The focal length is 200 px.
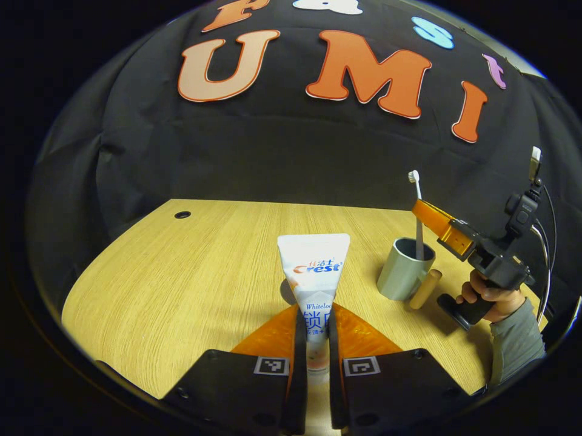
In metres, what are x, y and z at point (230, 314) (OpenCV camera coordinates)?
(-0.099, 0.168, 0.258)

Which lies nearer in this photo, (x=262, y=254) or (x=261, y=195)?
(x=262, y=254)

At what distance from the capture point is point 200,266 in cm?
35.8

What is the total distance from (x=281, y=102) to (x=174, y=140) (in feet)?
1.097

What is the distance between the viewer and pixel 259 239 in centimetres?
45.6

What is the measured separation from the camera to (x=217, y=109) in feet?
1.383

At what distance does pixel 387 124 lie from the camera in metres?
0.450

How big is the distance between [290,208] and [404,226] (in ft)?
1.205

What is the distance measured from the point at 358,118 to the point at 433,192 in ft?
1.392

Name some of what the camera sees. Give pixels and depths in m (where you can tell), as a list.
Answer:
- toothbrush (419, 241)
- toothpaste (315, 272)
- cup (404, 269)
- small wooden cylinder (425, 289)
- tabletop (182, 284): 0.303 m

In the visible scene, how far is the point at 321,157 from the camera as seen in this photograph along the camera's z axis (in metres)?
0.521

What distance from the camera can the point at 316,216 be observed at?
56.0 cm

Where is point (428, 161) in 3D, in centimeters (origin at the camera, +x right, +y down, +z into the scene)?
(46.2, -22.5, 51.4)

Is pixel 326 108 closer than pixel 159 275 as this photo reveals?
No

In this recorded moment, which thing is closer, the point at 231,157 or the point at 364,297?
the point at 364,297

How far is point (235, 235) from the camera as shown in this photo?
1.518 ft

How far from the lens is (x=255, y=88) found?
39.3 centimetres

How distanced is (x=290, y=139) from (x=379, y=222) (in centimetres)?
38.1
